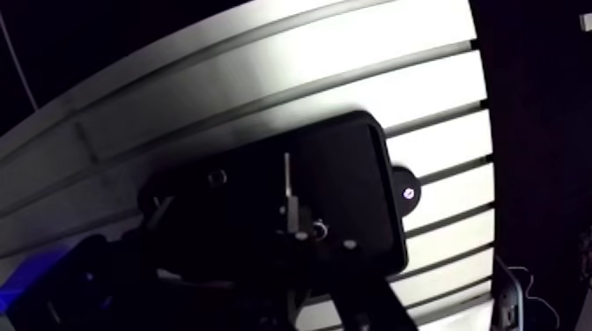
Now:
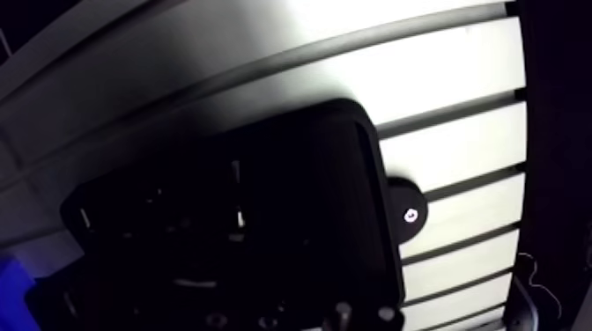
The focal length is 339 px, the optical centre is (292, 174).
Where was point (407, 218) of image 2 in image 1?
[406, 195]
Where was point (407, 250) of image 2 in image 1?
[408, 224]
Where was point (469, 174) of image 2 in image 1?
[450, 163]
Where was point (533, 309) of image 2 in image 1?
[517, 284]
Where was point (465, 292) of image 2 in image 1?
[456, 264]
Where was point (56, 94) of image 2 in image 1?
[142, 102]
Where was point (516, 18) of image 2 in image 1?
[477, 51]
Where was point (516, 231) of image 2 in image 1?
[492, 210]
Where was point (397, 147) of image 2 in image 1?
[397, 144]
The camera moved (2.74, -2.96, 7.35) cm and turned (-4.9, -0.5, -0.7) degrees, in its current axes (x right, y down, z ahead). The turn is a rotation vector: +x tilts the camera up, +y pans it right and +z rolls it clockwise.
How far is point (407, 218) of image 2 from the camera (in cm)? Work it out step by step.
Same point in image 1: (406, 195)
Lens distortion: small
Corrected for the turn = (406, 195) rotated by (4.9, 0.5, 0.7) degrees = (409, 167)
Disparity in y = 167 - 218 = -51 px
Pixels from centre = 167 - 174 = -7 px
Depth = (focal length · move down - pixels from centre · move ahead) / disparity = (339 · (-2.96) - (-7) · 7.35) / (-51) = (-1003.44 - (-51.45)) / (-51) = -951.99 / (-51) = 18.7 cm
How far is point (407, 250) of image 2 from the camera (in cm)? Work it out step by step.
Same point in image 1: (408, 224)
Lens distortion: too large to triangulate
Depth by eye ≈ 21.4 cm
